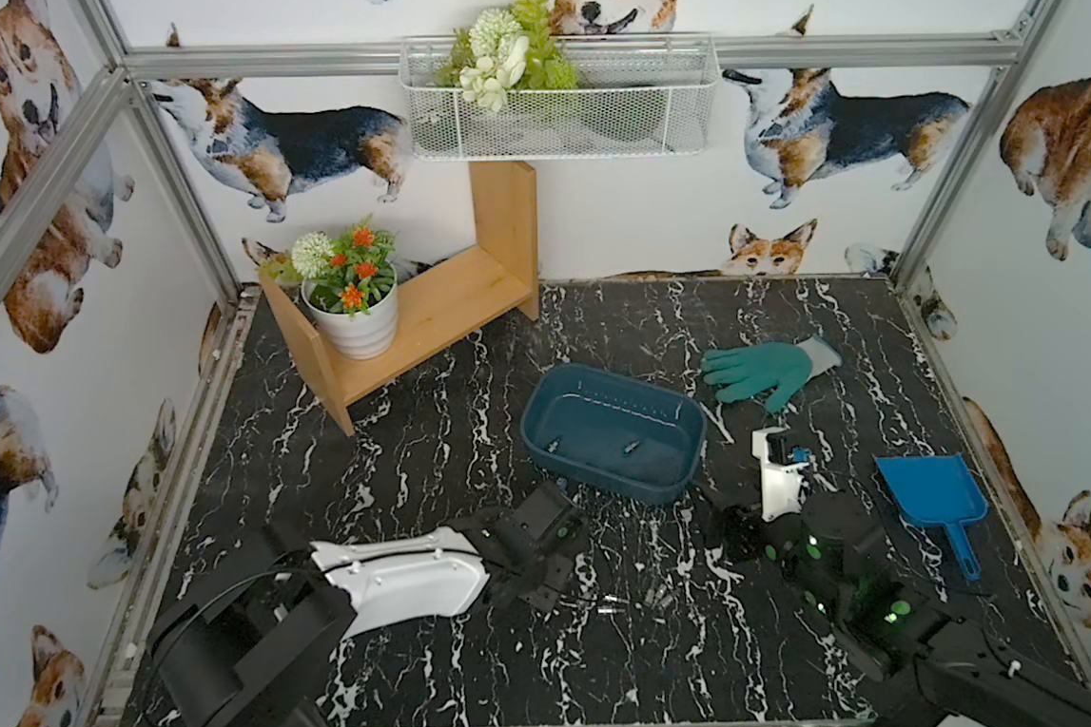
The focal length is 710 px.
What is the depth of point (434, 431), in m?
1.05
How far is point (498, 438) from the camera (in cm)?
103.9
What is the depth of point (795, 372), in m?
1.10
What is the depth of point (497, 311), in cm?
110.9
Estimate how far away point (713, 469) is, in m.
1.01
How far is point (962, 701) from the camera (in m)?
0.56
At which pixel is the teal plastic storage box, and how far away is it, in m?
(619, 435), 1.049 m
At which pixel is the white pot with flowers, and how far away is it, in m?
(349, 284), 0.944 m
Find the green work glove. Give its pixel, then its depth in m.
(739, 373), 1.098 m
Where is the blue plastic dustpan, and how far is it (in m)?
(931, 490), 0.978 m
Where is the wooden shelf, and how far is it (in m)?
(443, 305), 1.138 m
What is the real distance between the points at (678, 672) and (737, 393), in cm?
42.2
